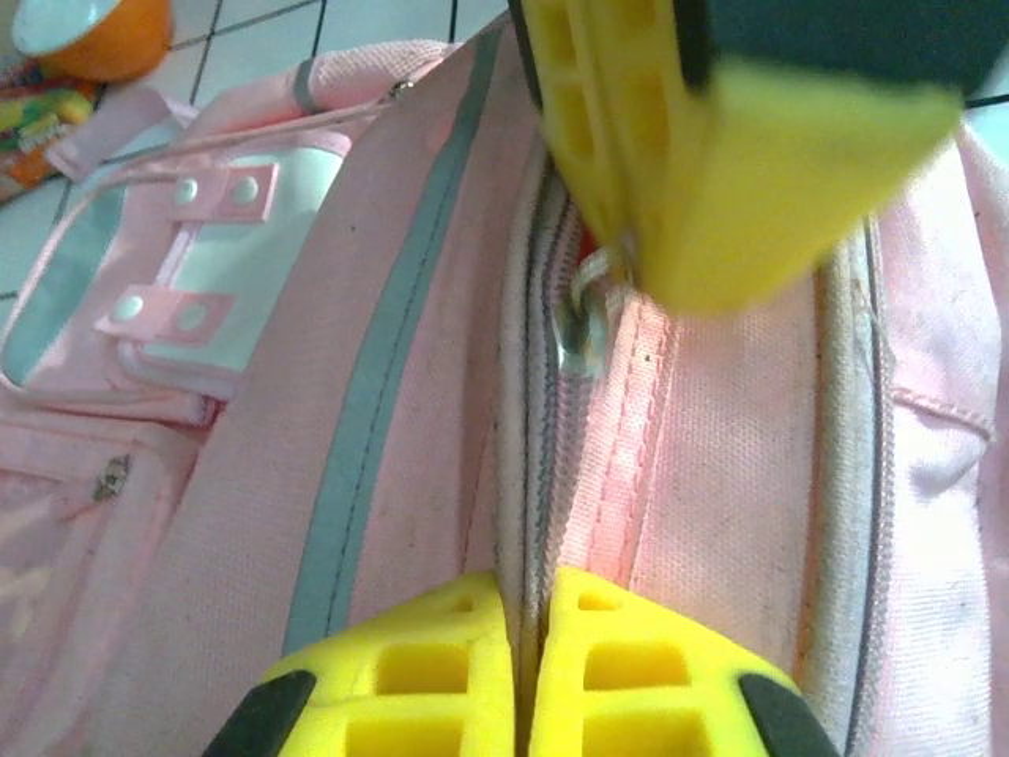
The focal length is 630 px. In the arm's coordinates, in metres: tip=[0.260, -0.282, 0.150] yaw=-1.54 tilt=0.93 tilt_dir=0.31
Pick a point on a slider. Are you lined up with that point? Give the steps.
Slider: at (584, 324)
Where the gripper would land if lowered straight down: (576, 622)
Error right in the picture ≈ 0.015 m
Error up in the picture ≈ 0.041 m
Picture right, in the arm's axes = (cos(yaw), sin(yaw)) = (cos(-1.54), sin(-1.54)) = (0.031, -1.000)
Picture up, in the arm's axes = (-sin(yaw), cos(yaw)) = (1.000, 0.031)
Move = error right × picture right + error up × picture up = 0.015 × (0.031, -1.000) + 0.041 × (1.000, 0.031) = (0.041, -0.014) m
Target = tip + move = (0.260, -0.282) + (0.041, -0.014) = (0.301, -0.296) m
Distance to move = √(0.041² + (-0.014)²) = 0.043 m
Lined up (within 0.02 m)? 0.043 ≥ 0.02, so no
